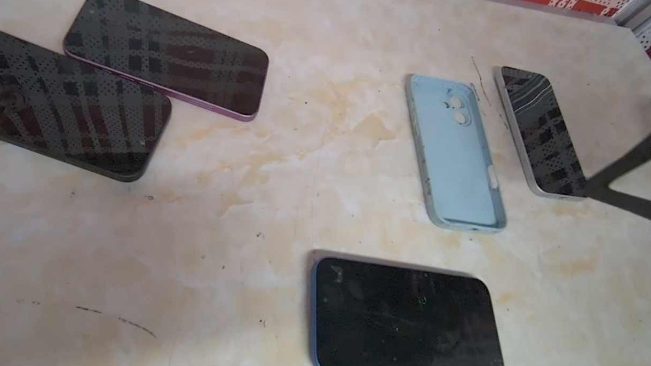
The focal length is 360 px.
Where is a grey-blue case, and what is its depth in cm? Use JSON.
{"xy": [453, 152], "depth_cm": 33.7}
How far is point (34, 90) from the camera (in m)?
0.240
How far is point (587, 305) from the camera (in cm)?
31.1
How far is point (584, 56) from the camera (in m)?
0.479
